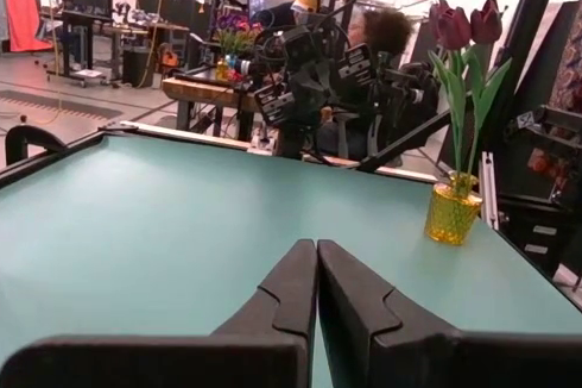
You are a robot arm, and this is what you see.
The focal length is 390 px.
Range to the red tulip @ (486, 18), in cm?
Roughly 44cm.
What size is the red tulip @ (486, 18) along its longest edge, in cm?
I'd guess 4cm.
